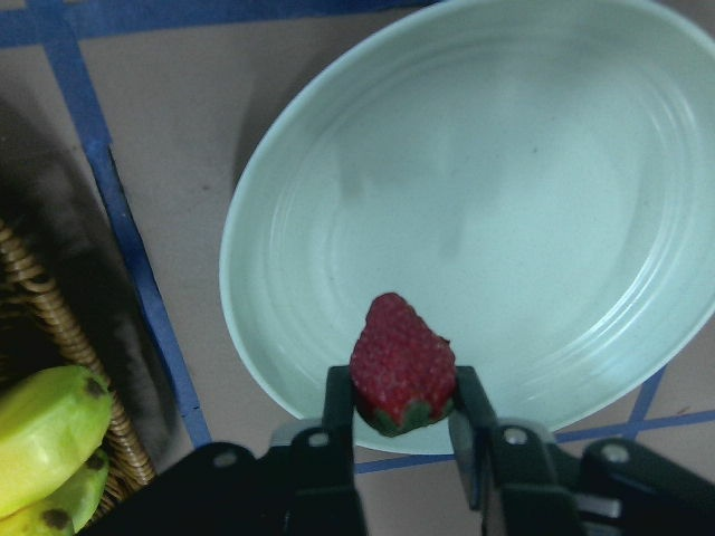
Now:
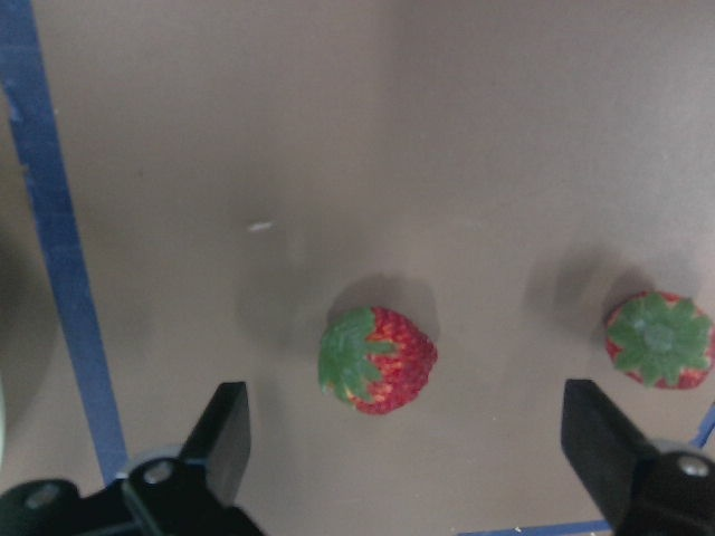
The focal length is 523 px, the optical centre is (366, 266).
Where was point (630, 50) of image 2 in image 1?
out of view
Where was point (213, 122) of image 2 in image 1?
out of view
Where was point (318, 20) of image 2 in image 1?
out of view
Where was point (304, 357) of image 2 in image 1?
out of view
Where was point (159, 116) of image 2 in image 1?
out of view
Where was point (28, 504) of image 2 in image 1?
on the gripper
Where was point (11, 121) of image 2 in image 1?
out of view
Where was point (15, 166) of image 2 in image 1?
out of view
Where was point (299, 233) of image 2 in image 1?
out of view
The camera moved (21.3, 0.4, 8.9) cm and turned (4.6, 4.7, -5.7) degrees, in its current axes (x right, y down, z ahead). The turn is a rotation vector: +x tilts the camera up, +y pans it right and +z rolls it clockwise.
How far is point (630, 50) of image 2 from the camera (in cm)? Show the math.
Same point in image 1: out of view, so can't triangulate
Depth ≈ 12.9 cm
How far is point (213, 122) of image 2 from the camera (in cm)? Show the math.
Same point in image 1: out of view, so can't triangulate
Depth ≈ 12.3 cm
